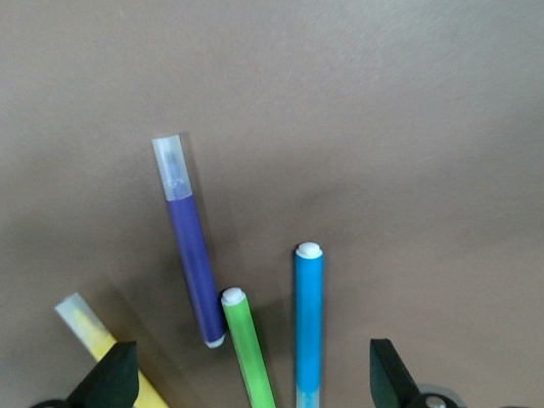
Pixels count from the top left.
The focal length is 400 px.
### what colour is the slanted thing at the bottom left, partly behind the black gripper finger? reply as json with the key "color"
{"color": "yellow"}

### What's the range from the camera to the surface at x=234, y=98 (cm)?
21.9 centimetres

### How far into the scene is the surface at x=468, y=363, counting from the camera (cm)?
25.1 centimetres

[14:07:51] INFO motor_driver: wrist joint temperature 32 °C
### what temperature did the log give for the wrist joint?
the log gave the wrist joint temperature as 32 °c.

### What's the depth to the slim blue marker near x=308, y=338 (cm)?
24.1 centimetres

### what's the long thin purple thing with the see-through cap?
a marker pen

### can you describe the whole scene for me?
four markers in purple, green, blue and yellow are lying on a plain brownish-grey surface. they're spread over the left and middle of the lower part of the view, and two black gripper fingers poke in from the bottom edge.

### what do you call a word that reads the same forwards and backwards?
a palindrome

